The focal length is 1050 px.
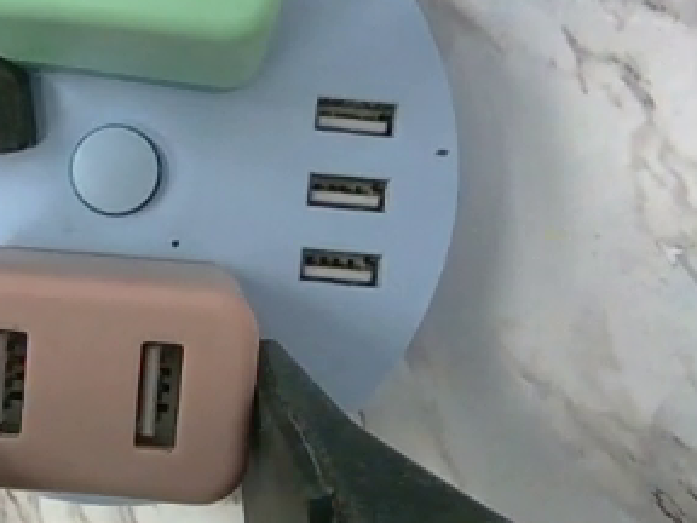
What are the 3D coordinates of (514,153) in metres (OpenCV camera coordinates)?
(0.027, -0.019, 0.191)

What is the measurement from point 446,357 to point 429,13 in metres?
0.062

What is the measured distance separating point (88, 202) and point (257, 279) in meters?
0.030

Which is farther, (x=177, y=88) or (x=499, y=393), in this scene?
(x=499, y=393)

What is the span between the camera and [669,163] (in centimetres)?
18.0

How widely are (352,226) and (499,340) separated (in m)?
0.039

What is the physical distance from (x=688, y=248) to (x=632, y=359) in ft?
0.065

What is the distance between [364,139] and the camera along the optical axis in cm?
17.0

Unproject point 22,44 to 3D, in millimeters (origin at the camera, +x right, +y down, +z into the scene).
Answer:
(-43, -29, 134)

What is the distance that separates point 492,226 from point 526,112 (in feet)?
0.067

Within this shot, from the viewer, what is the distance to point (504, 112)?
19.1cm

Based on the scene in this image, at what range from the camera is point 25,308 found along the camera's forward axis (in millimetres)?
118

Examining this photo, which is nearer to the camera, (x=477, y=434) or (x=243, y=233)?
(x=243, y=233)

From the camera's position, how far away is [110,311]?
0.119m

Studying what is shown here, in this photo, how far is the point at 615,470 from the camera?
0.607 ft

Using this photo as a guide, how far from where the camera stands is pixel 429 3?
0.197 m

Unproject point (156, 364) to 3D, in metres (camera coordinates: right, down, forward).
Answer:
(-0.023, 0.012, 0.121)

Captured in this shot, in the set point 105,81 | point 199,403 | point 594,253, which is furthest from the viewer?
point 594,253

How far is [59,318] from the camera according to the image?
0.387ft

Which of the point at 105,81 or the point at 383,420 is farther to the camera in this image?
the point at 383,420

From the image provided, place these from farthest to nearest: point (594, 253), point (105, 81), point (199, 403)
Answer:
point (594, 253) > point (105, 81) > point (199, 403)

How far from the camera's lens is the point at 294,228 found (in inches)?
6.64

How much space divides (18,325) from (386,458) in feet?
0.151
